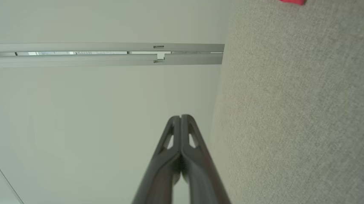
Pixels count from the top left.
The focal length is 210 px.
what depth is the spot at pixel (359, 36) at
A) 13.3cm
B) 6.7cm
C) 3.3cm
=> A
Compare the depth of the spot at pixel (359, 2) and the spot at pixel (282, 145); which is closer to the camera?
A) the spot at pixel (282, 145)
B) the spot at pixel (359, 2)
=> B
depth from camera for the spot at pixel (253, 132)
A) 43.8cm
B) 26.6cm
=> B
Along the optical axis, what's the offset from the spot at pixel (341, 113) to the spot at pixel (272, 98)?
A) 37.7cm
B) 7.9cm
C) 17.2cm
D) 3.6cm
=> B
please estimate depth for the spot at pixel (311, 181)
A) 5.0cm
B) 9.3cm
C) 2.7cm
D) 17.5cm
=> D
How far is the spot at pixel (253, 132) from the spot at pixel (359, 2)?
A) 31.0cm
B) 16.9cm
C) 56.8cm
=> B
